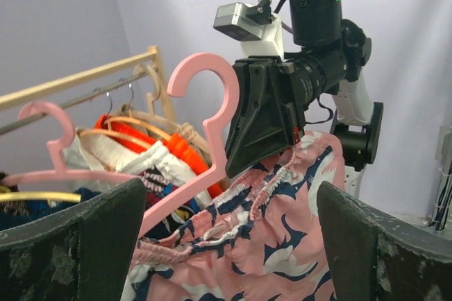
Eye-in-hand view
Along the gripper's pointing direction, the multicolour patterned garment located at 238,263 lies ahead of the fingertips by 4 centimeters.
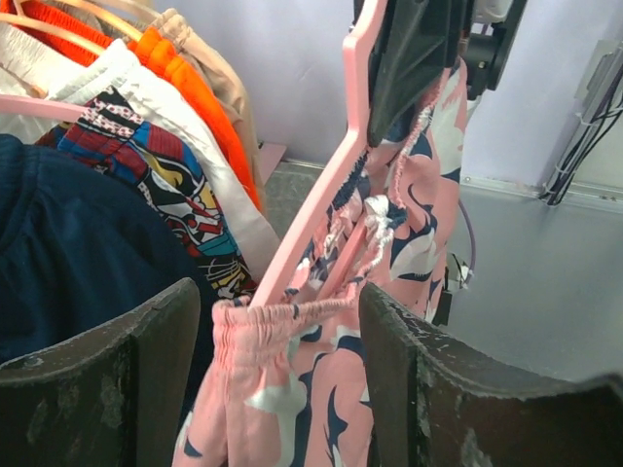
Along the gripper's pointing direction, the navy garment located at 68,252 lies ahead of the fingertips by 13 centimeters.
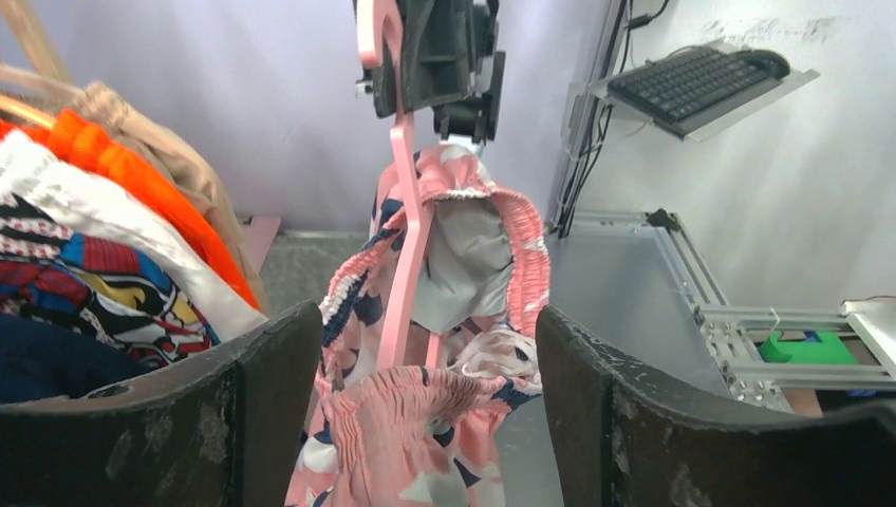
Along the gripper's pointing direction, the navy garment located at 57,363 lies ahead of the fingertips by 5 centimeters.
